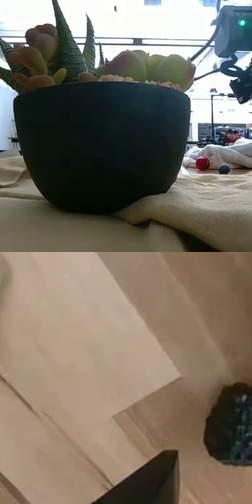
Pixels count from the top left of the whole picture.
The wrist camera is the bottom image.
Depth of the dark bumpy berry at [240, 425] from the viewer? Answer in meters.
roughly 0.124 m

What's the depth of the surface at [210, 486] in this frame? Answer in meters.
roughly 0.162 m

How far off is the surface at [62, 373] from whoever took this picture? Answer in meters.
roughly 0.156 m

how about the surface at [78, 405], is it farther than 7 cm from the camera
yes

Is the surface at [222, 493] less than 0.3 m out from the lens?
yes

